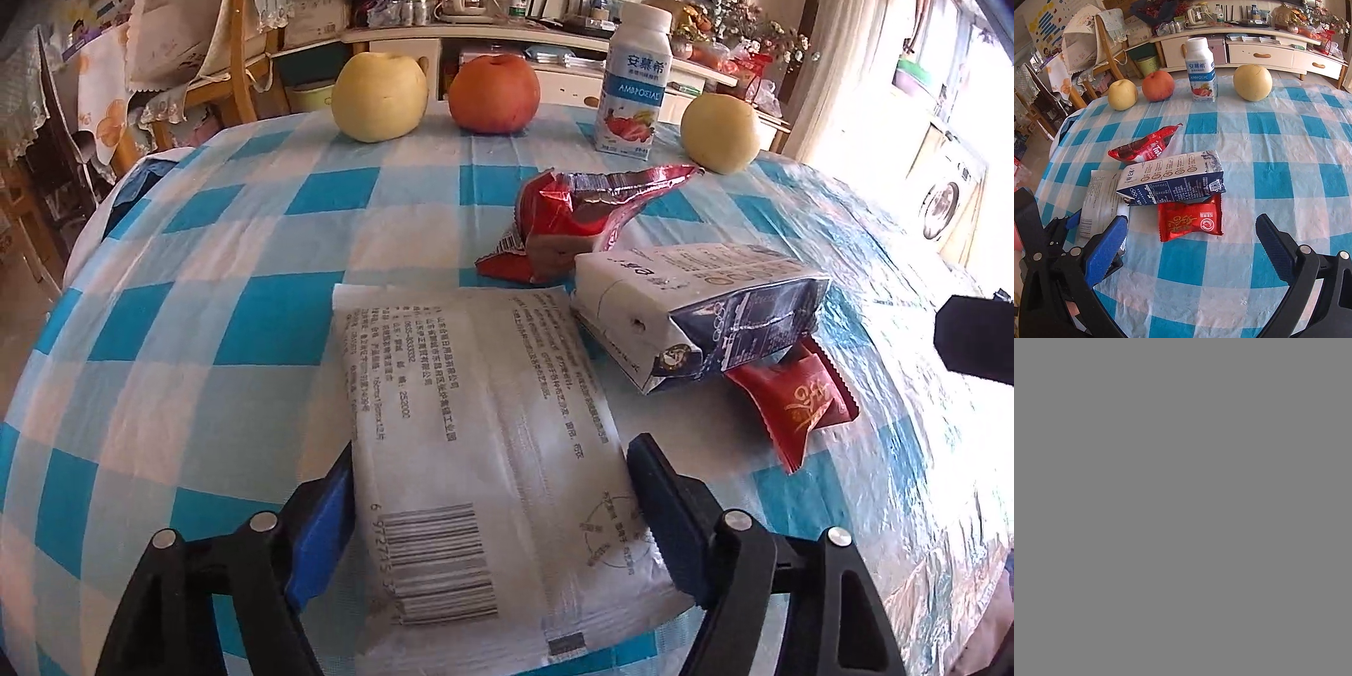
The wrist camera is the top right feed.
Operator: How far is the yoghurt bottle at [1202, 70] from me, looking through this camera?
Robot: Approximately 252 millimetres
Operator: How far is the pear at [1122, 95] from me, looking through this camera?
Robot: Approximately 333 millimetres
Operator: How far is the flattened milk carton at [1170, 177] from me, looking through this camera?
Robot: Approximately 179 millimetres
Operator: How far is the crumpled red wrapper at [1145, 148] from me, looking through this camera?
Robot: Approximately 225 millimetres
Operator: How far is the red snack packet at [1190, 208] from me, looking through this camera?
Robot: Approximately 181 millimetres
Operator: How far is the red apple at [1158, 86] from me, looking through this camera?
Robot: Approximately 317 millimetres
